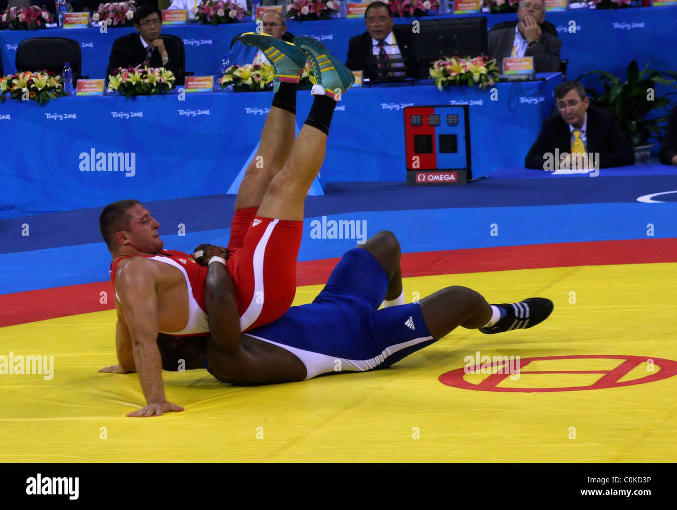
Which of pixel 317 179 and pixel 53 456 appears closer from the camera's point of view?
pixel 53 456

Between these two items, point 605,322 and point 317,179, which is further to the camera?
point 317,179

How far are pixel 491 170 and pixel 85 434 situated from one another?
20.5ft

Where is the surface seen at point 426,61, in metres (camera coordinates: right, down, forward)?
(0.80, -1.77, 9.01)

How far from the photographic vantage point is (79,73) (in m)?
10.3

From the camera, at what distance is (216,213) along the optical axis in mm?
7891

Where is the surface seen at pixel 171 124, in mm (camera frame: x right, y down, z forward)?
(-1514, -1186, 8938)

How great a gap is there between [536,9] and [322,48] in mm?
5576

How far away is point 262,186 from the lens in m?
3.93

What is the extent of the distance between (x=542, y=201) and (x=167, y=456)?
5.15 metres

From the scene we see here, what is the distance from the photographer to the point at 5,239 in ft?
24.6

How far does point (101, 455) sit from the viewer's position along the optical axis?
2707 mm

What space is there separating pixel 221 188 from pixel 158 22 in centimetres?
205

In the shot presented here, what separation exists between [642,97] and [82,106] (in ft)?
16.8

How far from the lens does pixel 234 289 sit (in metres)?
3.45

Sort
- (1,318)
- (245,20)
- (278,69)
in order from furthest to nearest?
(245,20), (1,318), (278,69)

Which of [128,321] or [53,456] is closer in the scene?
[53,456]

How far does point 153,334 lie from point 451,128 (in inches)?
213

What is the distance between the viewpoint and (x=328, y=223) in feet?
23.4

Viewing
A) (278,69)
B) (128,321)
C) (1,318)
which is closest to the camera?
(128,321)

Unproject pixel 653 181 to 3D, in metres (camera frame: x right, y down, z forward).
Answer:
(2.47, -0.58, 7.72)

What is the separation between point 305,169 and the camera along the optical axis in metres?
3.56

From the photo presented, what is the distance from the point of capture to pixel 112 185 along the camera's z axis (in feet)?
29.5
